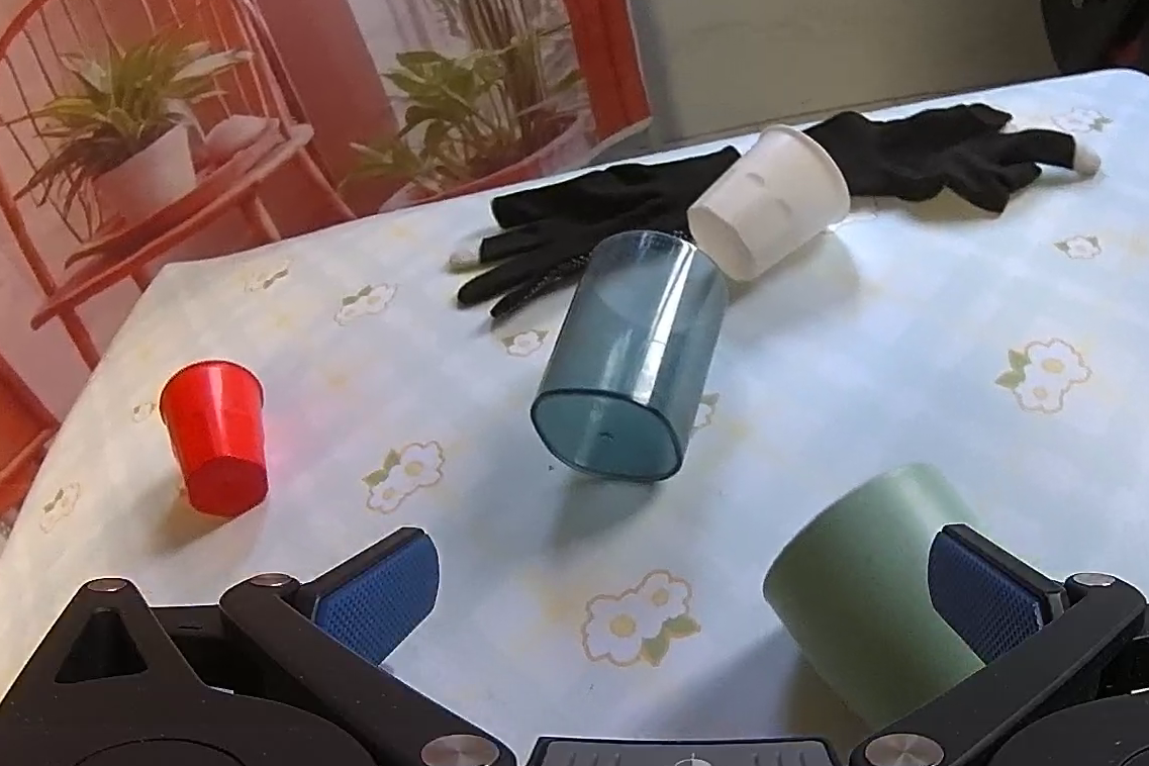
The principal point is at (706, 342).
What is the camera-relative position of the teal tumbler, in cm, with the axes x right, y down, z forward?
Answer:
(-2.2, 0.8, 29.0)
